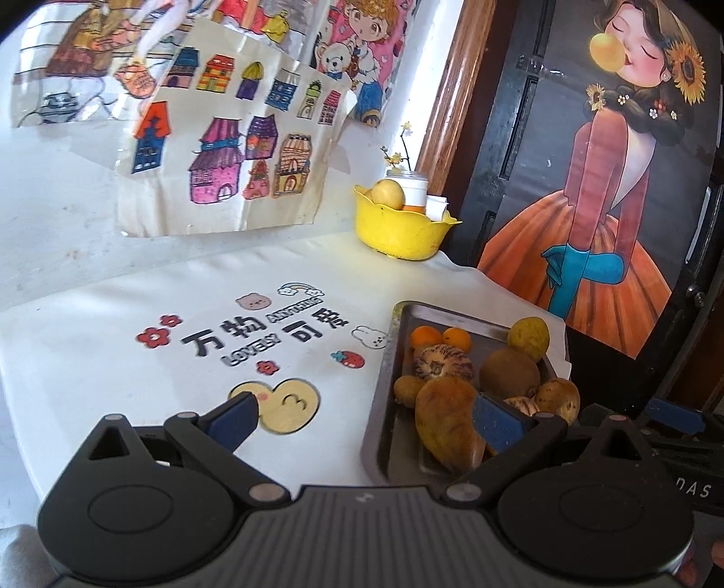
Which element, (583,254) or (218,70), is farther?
(583,254)

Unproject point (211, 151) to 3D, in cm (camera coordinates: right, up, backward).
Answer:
(-18.4, 19.5, -34.1)

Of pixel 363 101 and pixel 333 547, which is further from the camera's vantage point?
pixel 363 101

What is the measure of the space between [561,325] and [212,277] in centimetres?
58.9

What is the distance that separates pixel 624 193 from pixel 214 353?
3.191 ft

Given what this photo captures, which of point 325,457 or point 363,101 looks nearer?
point 325,457

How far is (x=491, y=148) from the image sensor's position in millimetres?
778

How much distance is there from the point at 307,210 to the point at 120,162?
1.110ft

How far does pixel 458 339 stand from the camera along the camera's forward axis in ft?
1.14

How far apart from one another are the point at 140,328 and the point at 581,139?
992mm

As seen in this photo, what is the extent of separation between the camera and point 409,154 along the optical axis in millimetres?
670

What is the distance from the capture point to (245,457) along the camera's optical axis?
0.603 ft

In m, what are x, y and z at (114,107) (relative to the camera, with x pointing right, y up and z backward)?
(-0.245, 0.202, -0.213)

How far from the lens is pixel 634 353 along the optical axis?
76.2 centimetres

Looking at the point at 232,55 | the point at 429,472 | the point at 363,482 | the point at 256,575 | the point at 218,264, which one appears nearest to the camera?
the point at 256,575

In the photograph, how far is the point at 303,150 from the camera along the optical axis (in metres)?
0.47

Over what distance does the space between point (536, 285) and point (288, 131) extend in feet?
2.44

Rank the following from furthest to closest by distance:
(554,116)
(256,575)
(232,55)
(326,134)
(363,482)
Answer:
1. (554,116)
2. (326,134)
3. (232,55)
4. (363,482)
5. (256,575)

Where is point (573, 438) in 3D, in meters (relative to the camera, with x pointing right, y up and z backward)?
(0.060, -0.036, -0.078)

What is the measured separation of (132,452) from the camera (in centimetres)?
6.3

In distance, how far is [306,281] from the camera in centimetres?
43.0

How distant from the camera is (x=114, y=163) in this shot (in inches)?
9.75

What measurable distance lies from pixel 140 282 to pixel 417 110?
64.2cm
